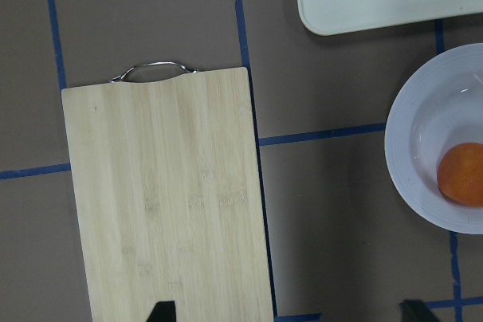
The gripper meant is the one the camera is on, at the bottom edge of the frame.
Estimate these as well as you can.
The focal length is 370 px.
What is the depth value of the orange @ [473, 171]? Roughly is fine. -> 406 mm
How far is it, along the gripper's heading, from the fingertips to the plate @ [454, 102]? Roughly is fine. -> 309 mm
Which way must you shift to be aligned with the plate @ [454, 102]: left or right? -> right
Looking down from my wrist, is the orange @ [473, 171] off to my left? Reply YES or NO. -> NO
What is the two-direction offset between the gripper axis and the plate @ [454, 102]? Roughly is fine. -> 227 mm to the right; 116 mm up
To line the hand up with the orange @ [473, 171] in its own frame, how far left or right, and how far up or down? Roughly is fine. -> 224 mm to the right; 36 mm up
